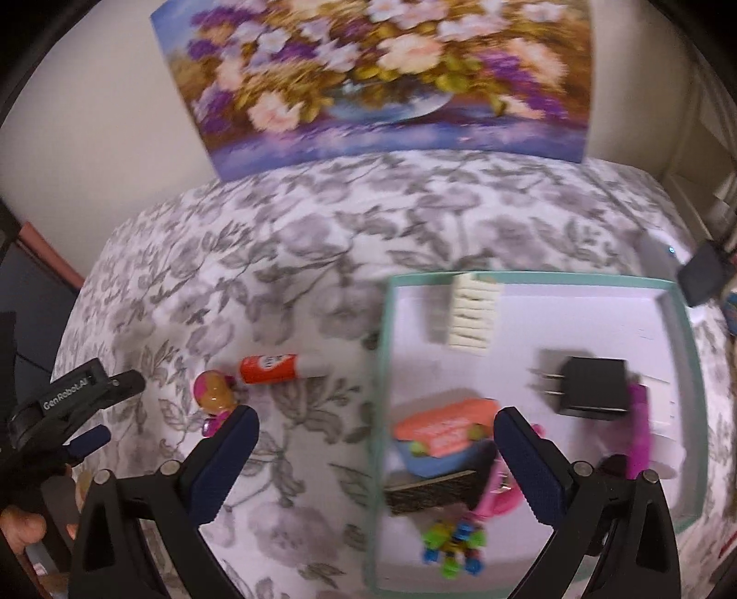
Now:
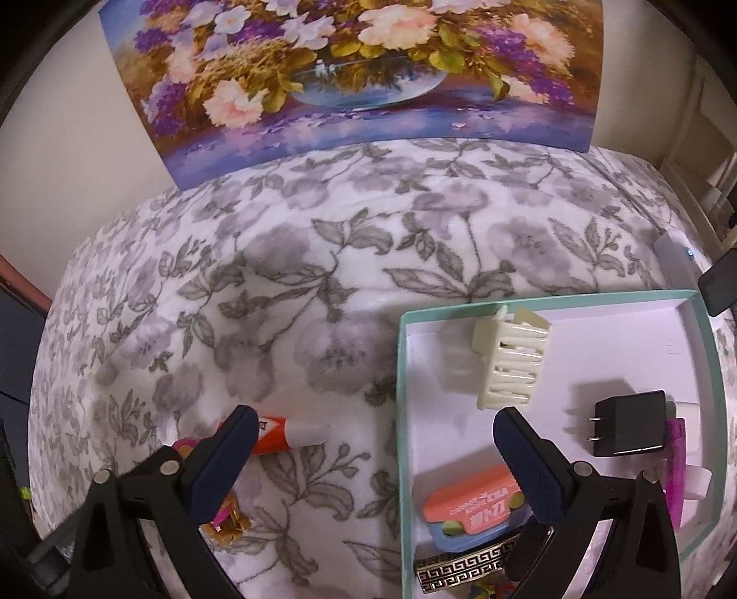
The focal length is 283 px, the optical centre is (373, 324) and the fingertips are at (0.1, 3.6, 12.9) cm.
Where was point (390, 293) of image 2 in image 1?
[389, 267]
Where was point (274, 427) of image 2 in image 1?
[287, 359]
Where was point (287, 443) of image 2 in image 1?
[295, 373]
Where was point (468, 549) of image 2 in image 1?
[432, 475]
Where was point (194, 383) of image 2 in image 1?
[225, 332]
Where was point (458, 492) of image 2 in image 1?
[425, 417]
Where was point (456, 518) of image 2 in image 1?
[421, 439]
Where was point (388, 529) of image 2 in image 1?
[368, 454]
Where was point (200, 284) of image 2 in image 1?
[239, 256]
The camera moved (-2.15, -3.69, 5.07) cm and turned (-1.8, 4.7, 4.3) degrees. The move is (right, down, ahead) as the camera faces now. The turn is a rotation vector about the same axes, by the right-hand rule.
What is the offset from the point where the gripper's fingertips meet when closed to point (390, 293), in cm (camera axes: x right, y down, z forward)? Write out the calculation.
Match in image 1: (389, 267)
Lens distortion: small
Without the rotation = (389, 267) rotated by (1.8, -4.7, -4.3) degrees = (361, 258)
Shift in y = 258 - 293 = -35 px
Pixels from centre = 258 - 324 = -66 px
Depth = (focal length × move down - pixels from centre × move ahead) / shift = (283 × (-3.69) - (-66) × 5.07) / (-35) = (-1044.27 - (-334.62)) / (-35) = -709.65 / (-35) = 20.3 cm
Right of the camera = (x - centre x) × depth / focal length = (390 - 373) × 20.3 / 283 = 1.2 cm
Down from the camera = (y - centre y) × depth / focal length = (293 - 324) × 20.3 / 283 = -2.2 cm
From the fingertips = (right, down, depth) - fingertips = (1.2, -2.2, 20.3) - (0.1, 3.6, 12.9) = (1.1, -5.8, 7.4) cm
Would closing now pinch that exact spot? no
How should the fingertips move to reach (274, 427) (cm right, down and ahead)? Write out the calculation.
Match in image 1: (287, 359)
Lens distortion: too large to triangulate
Estimated depth ≈ 15.7 cm
Right of the camera ≈ -6.0 cm
Down from the camera ≈ 6.2 cm
From the fingertips = (right, down, depth) - fingertips = (-6.0, 6.2, 15.7) - (0.1, 3.6, 12.9) = (-6.1, 2.6, 2.8) cm
Would closing now pinch that exact spot? no
